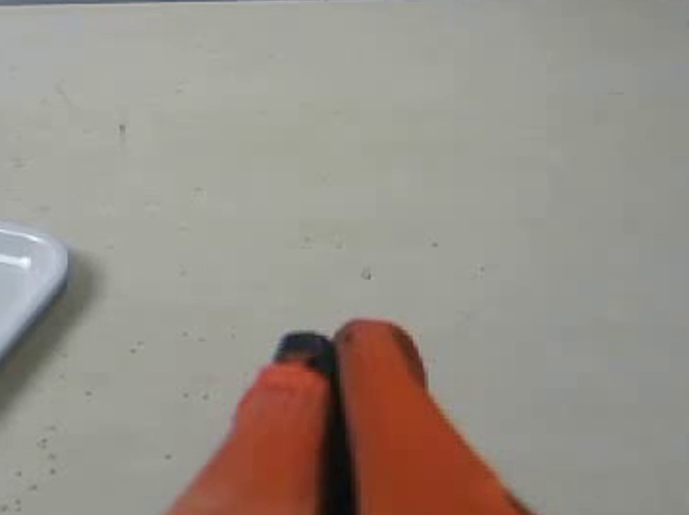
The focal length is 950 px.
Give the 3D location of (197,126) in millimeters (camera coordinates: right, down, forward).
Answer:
(-82, -73, 524)

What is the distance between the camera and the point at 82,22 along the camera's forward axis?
633mm

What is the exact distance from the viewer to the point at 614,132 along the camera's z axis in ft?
1.710

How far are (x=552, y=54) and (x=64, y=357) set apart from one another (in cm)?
36.6

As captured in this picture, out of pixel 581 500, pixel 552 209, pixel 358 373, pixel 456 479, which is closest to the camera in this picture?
pixel 456 479

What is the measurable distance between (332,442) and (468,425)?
26.3cm

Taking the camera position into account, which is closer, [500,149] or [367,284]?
[367,284]

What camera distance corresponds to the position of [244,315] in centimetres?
40.0

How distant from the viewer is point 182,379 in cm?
37.2

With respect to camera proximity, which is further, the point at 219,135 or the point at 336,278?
the point at 219,135

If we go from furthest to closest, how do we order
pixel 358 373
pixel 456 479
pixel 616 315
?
pixel 616 315, pixel 358 373, pixel 456 479

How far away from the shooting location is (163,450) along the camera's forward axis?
0.345 metres

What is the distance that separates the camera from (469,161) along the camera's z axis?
497mm

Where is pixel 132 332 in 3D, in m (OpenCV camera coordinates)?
(-0.086, 0.030, 0.391)

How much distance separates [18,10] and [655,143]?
431mm

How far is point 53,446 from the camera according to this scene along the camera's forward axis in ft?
1.135

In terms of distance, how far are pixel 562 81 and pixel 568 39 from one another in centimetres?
6.1

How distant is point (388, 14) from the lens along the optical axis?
64.8 cm

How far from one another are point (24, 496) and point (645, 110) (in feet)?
1.265

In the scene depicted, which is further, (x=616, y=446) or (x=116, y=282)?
(x=116, y=282)

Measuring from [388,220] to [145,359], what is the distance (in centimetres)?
13.6

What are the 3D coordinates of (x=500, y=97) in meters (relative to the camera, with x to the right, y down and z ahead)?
(0.092, -0.094, 0.552)

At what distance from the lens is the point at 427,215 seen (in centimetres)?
45.8
